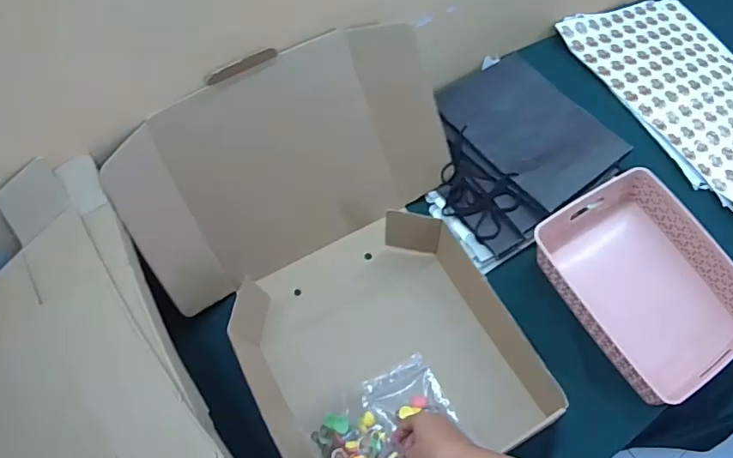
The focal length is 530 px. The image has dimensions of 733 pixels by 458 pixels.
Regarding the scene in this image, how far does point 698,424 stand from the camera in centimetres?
66.2

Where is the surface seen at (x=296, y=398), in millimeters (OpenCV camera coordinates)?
(-113, 248, 752)

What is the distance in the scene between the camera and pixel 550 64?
921 mm

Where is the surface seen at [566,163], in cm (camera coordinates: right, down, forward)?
(31.2, -10.2, 77.9)

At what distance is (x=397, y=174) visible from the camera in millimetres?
802

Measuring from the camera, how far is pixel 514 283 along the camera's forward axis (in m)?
0.758

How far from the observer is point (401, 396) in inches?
27.01

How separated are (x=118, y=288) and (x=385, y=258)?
1.302 ft

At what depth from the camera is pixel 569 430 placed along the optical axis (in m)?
0.629

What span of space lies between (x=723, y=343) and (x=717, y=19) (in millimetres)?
839

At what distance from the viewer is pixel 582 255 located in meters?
0.770

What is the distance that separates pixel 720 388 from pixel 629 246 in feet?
0.904

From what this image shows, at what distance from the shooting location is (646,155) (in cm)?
78.9

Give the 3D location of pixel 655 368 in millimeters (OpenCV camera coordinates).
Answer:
(401, 209, 652)

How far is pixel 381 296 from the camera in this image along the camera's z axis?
0.778m
